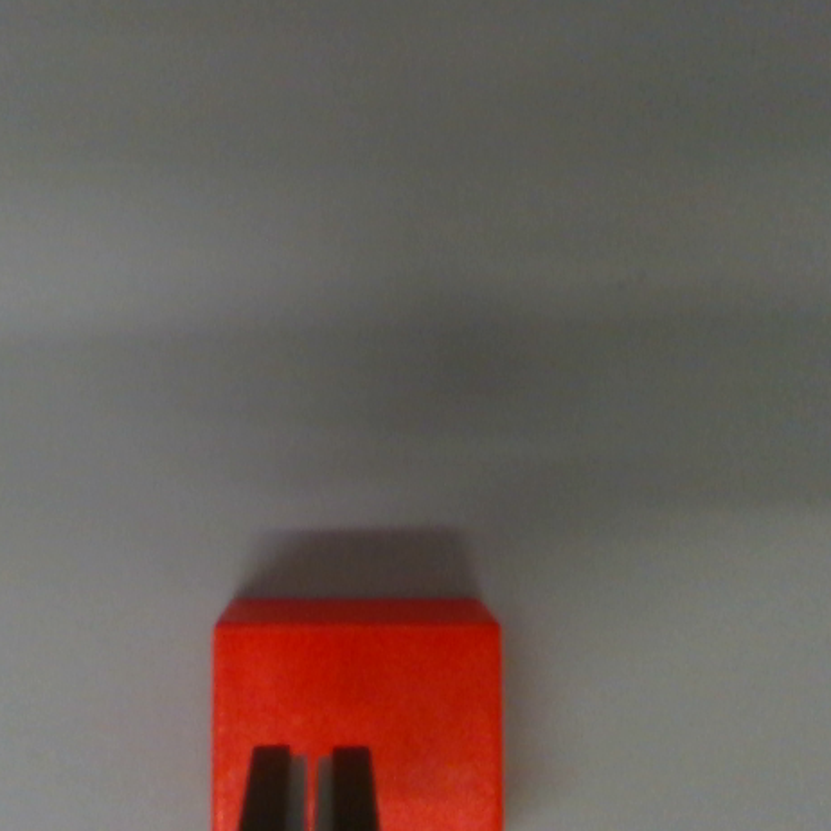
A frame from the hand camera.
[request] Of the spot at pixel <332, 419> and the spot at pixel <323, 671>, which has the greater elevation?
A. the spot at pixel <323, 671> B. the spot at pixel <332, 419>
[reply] A
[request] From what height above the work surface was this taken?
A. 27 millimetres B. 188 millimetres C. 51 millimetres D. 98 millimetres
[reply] B
